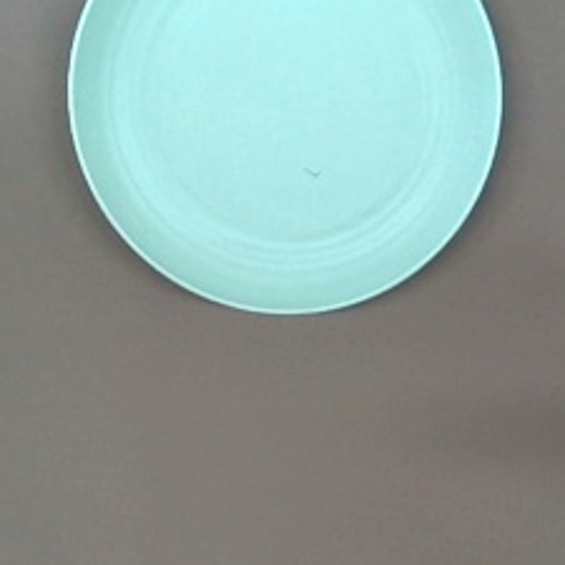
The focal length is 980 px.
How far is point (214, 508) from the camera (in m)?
0.589
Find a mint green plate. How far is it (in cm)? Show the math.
Pixel: (285, 61)
Edges: (69, 94), (500, 94)
Apparent span = 500 − 69 = 431 px
Physical span ≈ 22.5 cm
Distance from the camera = focal length × physical span / apparent span = 980 × 22.5 / 431 = 51.2 cm
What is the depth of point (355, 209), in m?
0.535
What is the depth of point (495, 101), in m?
0.505
